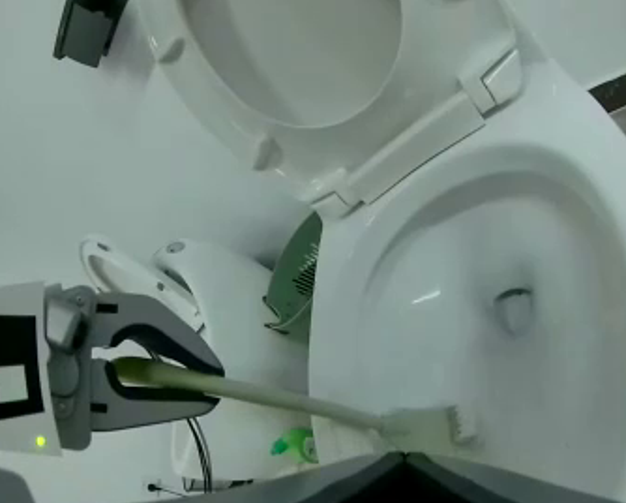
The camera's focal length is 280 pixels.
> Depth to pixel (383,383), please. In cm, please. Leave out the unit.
30.3
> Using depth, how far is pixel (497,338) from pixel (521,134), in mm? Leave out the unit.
290
